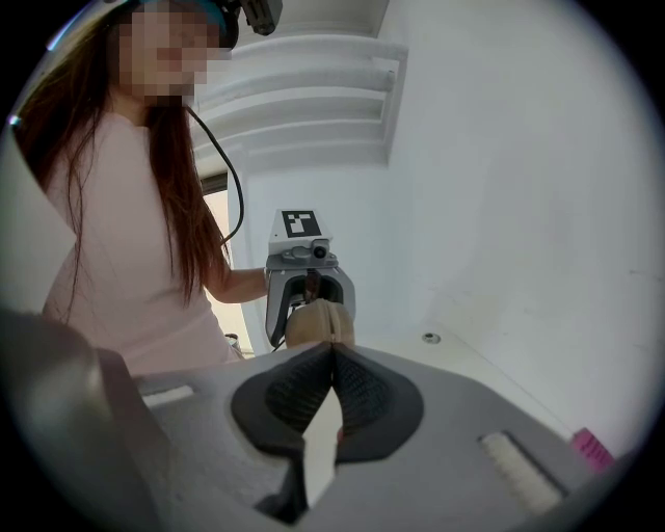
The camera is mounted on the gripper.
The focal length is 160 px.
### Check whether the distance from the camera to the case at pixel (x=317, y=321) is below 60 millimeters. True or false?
false

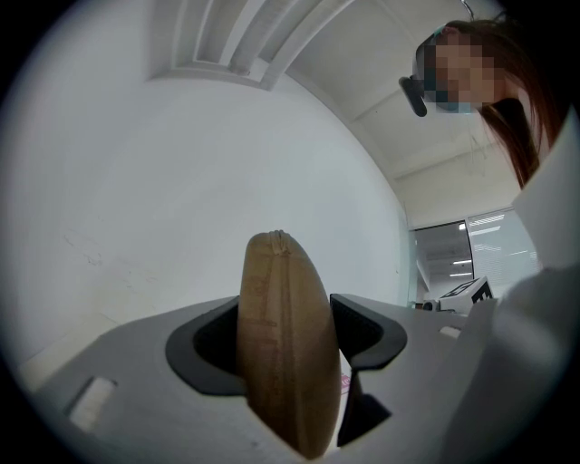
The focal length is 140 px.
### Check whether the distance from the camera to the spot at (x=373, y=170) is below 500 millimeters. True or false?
false

